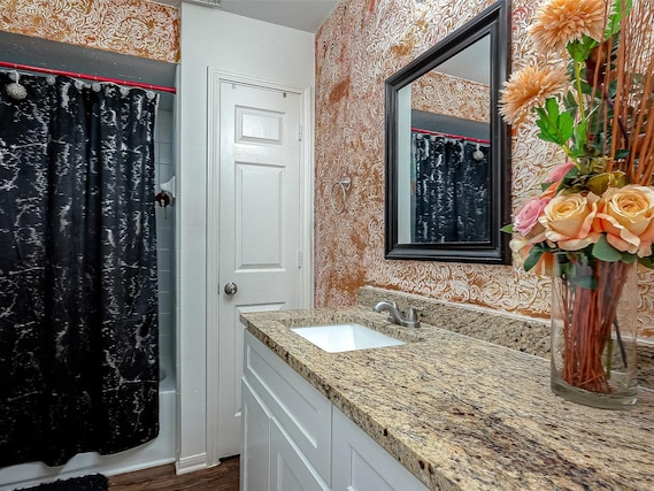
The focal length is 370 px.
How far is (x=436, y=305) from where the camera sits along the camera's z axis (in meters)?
1.26

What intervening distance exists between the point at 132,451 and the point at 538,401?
2.10 meters

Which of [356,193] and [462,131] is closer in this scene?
[462,131]

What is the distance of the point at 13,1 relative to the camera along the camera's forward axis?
1696 millimetres

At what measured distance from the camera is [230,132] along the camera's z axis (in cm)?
206

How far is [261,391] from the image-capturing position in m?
1.20

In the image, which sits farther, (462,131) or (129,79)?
(129,79)

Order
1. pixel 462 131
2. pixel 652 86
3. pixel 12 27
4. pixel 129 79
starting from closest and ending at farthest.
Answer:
pixel 652 86
pixel 462 131
pixel 12 27
pixel 129 79

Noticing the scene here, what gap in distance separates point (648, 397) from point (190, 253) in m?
1.84

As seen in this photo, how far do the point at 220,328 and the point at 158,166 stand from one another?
1234mm

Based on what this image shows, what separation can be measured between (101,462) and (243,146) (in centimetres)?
185

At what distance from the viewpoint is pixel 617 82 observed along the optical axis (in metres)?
0.62

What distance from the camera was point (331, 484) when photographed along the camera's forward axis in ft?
2.50

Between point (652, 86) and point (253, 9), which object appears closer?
point (652, 86)

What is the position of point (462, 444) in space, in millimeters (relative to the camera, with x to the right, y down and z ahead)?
(188, 276, 517)

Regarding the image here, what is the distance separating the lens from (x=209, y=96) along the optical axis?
78.5 inches

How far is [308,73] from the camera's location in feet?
7.39

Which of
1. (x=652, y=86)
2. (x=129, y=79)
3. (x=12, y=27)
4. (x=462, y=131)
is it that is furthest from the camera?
(x=129, y=79)

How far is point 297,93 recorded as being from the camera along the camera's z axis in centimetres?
222

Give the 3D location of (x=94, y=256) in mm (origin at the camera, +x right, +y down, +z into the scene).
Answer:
(-1230, 61, 1930)

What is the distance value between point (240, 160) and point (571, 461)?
1.94 m

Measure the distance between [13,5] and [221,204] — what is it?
1297 millimetres

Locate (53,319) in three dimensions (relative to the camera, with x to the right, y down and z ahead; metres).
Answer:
(-1.38, 0.37, 1.83)
